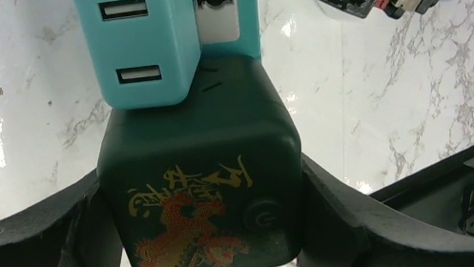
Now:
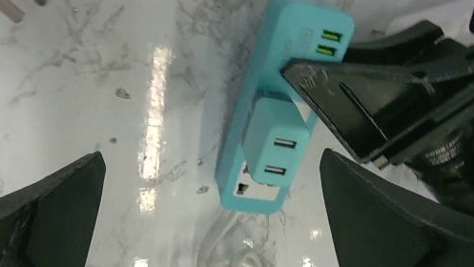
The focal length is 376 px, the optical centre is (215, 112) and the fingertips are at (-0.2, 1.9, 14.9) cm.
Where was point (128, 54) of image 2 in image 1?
out of view
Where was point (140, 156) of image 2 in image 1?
[43, 103]
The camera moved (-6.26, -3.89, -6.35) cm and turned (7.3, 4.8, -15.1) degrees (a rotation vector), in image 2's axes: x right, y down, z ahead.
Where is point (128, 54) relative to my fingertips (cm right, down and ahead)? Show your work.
In image 1: out of view, so can't triangulate
Depth by eye ≈ 24.7 cm
Right of the camera = (x - centre x) · depth / focal length = (128 - 215) · 24.7 / 376 = -5.7 cm
Down from the camera = (y - centre y) · depth / focal length = (54 - 112) · 24.7 / 376 = -3.8 cm
Offset = (right, down, depth) - fingertips = (-5.7, -3.8, 24.7) - (-0.2, 1.9, 14.9) = (-5.5, -5.7, 9.8) cm
Would the fingertips close on that exact spot? no
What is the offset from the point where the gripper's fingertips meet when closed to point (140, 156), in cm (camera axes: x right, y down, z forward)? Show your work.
In image 1: (43, 103)
Lens distortion: small
With the camera's turn undone = (43, 103) rotated by (-7.3, -4.8, 15.1) degrees = (7, 100)
Disparity in x = 7 - 140 = -133 px
Pixels from centre = 7 - 215 = -208 px
Depth = (focal length · move right - pixels from centre · move ahead) / disparity = (376 · (-6.26) - (-208) · (-6.35)) / (-133) = (-2353.76 - 1320.8) / (-133) = -3674.56 / (-133) = 27.6 cm
Right of the camera = (x - centre x) · depth / focal length = (140 - 215) · 27.6 / 376 = -5.5 cm
Down from the camera = (y - centre y) · depth / focal length = (156 - 112) · 27.6 / 376 = 3.2 cm
Offset = (right, down, depth) - fingertips = (-5.5, 3.2, 27.6) - (-0.2, 1.9, 14.9) = (-5.3, 1.3, 12.7) cm
Would the fingertips close on that exact spot? no
